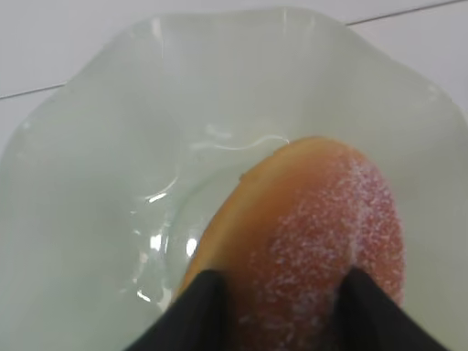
Give the up/down error between the gripper's forward axis and the bread, measured in the wrist camera view. Answer in centimeters.
Answer:
up 2.7 cm
How much left-right adjustment before the fingers are lined up with the bread (centimeters)?
Answer:
right 0.7 cm
